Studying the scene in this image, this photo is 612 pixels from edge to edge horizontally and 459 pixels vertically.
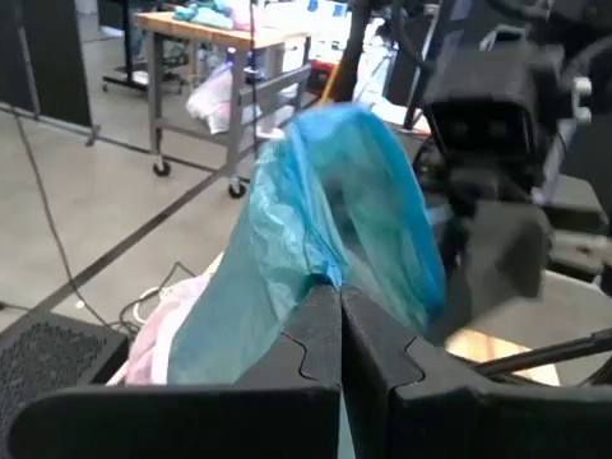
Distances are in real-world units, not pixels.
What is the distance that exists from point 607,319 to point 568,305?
0.197 m

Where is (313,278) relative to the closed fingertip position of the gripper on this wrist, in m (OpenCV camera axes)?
(-0.008, -0.007, 0.002)

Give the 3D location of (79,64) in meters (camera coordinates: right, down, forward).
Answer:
(-1.634, -1.192, 2.957)

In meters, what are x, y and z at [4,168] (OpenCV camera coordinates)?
(-1.986, -0.399, 2.685)

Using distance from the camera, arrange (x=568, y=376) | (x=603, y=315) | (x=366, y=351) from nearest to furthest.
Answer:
(x=366, y=351) < (x=568, y=376) < (x=603, y=315)

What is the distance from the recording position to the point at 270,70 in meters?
2.789

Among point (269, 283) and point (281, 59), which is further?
point (281, 59)

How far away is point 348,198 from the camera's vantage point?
144 millimetres

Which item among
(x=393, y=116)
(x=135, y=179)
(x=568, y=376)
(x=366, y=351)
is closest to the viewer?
(x=366, y=351)

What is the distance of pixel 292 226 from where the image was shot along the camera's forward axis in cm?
12.3

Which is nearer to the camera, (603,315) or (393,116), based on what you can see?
(393,116)

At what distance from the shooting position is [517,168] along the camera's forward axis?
0.694 feet

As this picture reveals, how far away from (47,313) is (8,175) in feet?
6.964

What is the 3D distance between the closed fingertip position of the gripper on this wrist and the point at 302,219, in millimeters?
29

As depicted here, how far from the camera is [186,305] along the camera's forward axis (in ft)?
2.222

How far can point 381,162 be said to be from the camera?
0.495ft

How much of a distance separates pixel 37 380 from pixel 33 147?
106.95 inches

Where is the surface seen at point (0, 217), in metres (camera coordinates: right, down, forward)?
(-1.689, -0.067, 2.253)

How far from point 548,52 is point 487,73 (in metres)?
0.026

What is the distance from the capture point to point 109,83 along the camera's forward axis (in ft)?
14.276

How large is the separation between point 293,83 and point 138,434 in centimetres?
336.8

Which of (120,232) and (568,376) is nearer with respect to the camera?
(568,376)

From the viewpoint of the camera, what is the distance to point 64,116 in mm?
3236

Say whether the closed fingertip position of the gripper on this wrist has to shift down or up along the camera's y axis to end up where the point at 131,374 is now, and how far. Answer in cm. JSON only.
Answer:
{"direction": "down", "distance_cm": 20.1}

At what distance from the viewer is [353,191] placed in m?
0.146

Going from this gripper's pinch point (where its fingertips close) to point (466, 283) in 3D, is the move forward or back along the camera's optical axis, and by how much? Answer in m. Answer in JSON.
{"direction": "forward", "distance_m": 0.077}

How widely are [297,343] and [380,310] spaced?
0.024 meters
